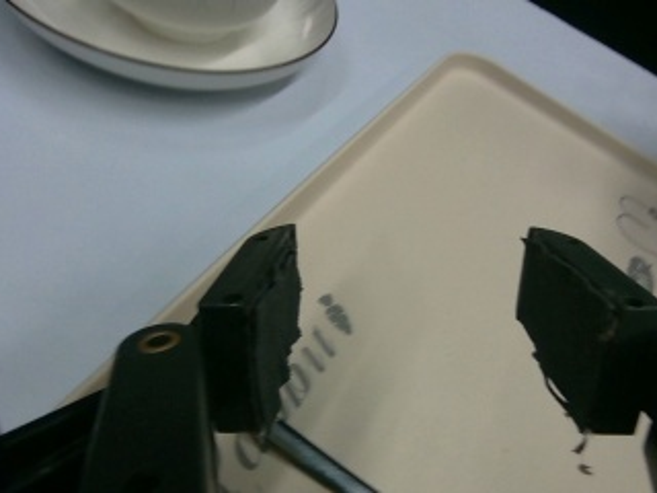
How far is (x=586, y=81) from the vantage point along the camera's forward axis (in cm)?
38.6

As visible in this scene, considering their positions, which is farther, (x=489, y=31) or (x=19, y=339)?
(x=489, y=31)

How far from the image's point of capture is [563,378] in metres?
0.079

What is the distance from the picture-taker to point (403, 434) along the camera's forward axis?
16.3 cm

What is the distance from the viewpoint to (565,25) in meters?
0.448

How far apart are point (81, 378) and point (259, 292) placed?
107mm

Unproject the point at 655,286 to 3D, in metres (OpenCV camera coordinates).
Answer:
(0.194, 0.024, 0.246)

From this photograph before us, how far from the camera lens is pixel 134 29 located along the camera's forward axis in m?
0.242

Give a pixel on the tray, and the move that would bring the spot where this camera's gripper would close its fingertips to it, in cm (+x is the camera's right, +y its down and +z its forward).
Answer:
(469, 185), offset (6.2, -4.2, 14.5)

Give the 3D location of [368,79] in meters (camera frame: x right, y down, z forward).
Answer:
(0.027, -0.113, 0.298)

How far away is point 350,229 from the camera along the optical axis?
21.4 cm

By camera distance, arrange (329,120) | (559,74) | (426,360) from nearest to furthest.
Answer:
(426,360) < (329,120) < (559,74)

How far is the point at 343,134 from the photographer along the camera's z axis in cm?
25.9

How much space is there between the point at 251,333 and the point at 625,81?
48.3 cm

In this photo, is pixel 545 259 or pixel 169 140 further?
pixel 169 140

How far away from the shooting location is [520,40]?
1.313 ft

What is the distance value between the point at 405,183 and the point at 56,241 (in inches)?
6.41

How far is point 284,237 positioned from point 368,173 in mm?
149
